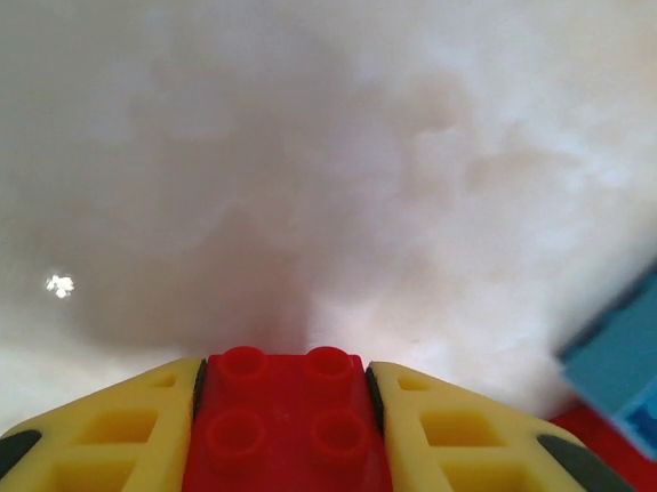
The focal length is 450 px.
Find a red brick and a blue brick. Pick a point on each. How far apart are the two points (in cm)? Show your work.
Red brick: at (286, 429), depth ~ 6.7 cm
Blue brick: at (616, 360), depth ~ 12.4 cm
Offset in the image plane ~ 9.3 cm
Depth offset = 12.4 - 6.7 = 5.7 cm
Total distance = sqrt(offset in the image plane**2 + depth offset**2) = sqrt(9.3**2 + 5.7**2) = 10.9 cm
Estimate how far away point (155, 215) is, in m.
0.093
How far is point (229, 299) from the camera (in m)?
0.104
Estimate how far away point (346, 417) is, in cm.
6.7
